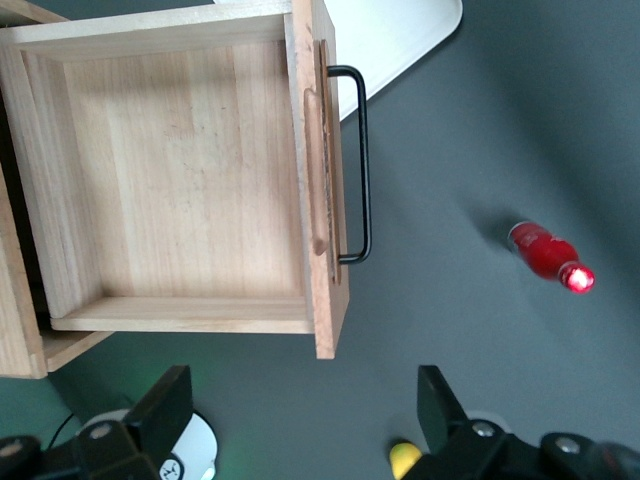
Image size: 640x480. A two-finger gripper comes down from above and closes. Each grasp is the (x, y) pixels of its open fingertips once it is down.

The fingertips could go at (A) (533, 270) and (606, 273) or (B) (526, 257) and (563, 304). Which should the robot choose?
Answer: A

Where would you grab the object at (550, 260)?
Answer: [[541, 284], [589, 250]]

